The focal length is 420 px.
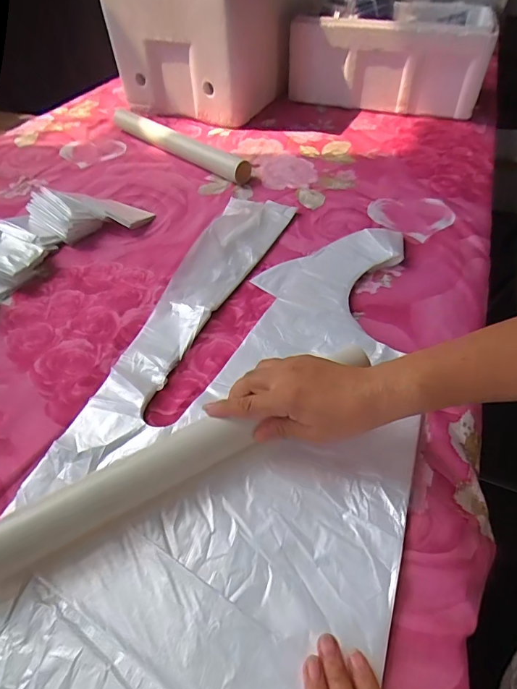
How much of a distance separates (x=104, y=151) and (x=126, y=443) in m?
0.643

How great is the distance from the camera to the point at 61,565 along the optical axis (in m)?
0.309

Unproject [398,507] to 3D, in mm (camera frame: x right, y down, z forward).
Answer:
(112, 130, 329)

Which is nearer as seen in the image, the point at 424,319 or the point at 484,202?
the point at 424,319

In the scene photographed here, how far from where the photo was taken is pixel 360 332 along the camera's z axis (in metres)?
0.456

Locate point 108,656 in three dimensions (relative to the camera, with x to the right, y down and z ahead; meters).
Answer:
(-0.098, 0.205, 0.272)

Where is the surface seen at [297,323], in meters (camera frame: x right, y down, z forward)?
(0.045, -0.023, 0.472)

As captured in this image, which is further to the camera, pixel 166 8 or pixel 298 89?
pixel 298 89

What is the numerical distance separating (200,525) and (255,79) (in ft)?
3.097

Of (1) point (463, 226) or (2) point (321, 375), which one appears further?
(1) point (463, 226)

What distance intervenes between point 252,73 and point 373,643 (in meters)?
1.009

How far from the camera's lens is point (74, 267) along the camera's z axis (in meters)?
0.564

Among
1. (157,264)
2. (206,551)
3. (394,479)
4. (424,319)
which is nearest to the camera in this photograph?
(206,551)

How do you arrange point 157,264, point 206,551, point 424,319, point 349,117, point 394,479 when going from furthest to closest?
point 349,117, point 157,264, point 424,319, point 394,479, point 206,551

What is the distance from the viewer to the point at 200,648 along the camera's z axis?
273 millimetres

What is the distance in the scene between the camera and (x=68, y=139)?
83.2cm

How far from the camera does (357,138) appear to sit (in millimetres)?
812

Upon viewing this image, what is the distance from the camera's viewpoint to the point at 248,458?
0.361 metres

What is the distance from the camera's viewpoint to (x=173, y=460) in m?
0.337

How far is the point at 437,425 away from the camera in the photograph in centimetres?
38.6

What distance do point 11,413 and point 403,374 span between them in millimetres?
363

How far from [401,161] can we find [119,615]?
764 mm

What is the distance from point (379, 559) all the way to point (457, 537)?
68 mm
